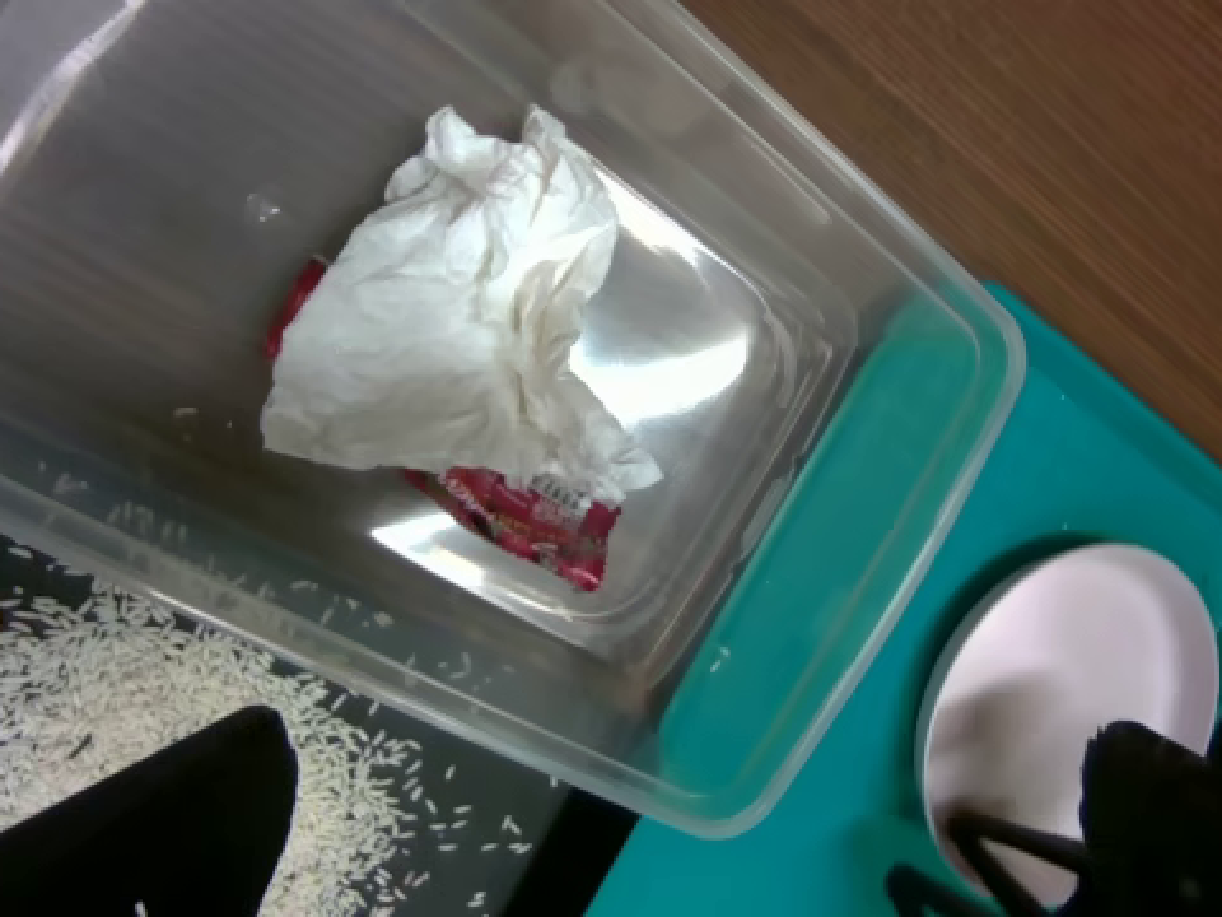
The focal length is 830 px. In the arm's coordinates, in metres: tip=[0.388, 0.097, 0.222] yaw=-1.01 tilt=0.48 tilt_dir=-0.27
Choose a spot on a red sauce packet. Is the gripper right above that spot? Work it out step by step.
Red sauce packet: at (540, 520)
Spot straight below the gripper: (489, 490)
Gap right in the picture ≈ 0.017 m
Gap up in the picture ≈ -0.012 m
Picture right, in the arm's axes = (cos(yaw), sin(yaw)) = (cos(-1.01), sin(-1.01)) = (0.532, -0.847)
Picture up, in the arm's axes = (-sin(yaw), cos(yaw)) = (0.847, 0.532)
Move = gap right × picture right + gap up × picture up = 0.017 × (0.532, -0.847) + (-0.012) × (0.847, 0.532) = (-0.001, -0.021) m
Target = tip + move = (0.388, 0.097) + (-0.001, -0.021) = (0.387, 0.076) m
Distance to move = √((-0.001)² + (-0.021)²) = 0.021 m
Lined up (within 0.02 m)? 0.021 ≥ 0.02, so no
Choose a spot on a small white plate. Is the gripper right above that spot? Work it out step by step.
Small white plate: at (1078, 653)
Spot straight below the gripper: (489, 490)
Gap right in the picture ≈ 0.298 m
Gap up in the picture ≈ -0.109 m
Picture right, in the arm's axes = (cos(yaw), sin(yaw)) = (cos(-1.01), sin(-1.01)) = (0.532, -0.847)
Picture up, in the arm's axes = (-sin(yaw), cos(yaw)) = (0.847, 0.532)
Move = gap right × picture right + gap up × picture up = 0.298 × (0.532, -0.847) + (-0.109) × (0.847, 0.532) = (0.066, -0.310) m
Target = tip + move = (0.388, 0.097) + (0.066, -0.310) = (0.454, -0.213) m
Distance to move = √(0.066² + (-0.310)²) = 0.317 m
Lined up (within 0.02 m)? 0.317 ≥ 0.02, so no
